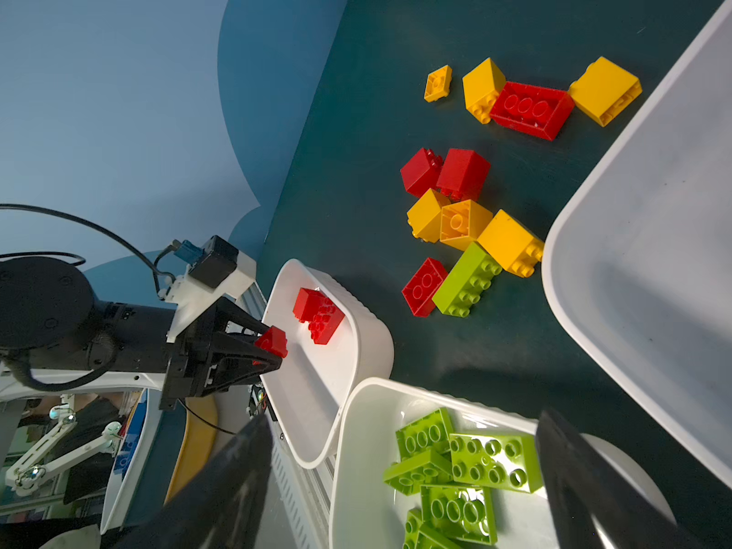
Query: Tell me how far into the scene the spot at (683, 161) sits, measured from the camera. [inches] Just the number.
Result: 6.6
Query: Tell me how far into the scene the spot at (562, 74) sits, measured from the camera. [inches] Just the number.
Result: 9.6
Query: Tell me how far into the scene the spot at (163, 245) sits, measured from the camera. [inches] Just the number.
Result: 29.0
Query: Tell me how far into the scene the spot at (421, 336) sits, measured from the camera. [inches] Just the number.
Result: 12.8
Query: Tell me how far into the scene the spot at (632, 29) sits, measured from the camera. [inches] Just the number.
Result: 8.1
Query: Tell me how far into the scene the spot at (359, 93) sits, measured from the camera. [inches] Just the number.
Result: 20.7
